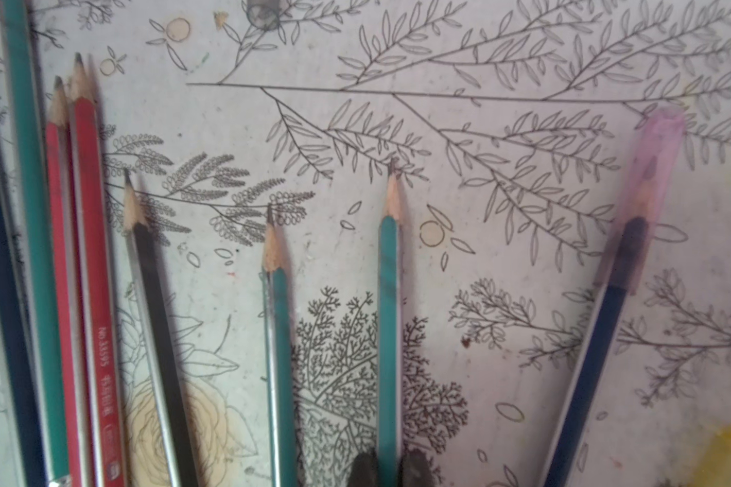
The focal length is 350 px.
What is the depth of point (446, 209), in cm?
10.3
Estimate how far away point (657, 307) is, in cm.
9.5
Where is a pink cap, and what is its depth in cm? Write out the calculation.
Location: (643, 193)
Edges: (615, 285), (668, 107)
Apparent span = √((668 − 615)² + (285 − 107)²) = 186 px
Actual span ≈ 5.0 cm
Distance = focal length × actual span / apparent span = 350 × 5.0 / 186 = 9.4 cm
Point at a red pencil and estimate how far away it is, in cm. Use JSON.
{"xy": [90, 191], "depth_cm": 11.1}
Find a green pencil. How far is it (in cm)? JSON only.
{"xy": [18, 56], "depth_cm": 11.8}
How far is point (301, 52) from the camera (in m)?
0.112
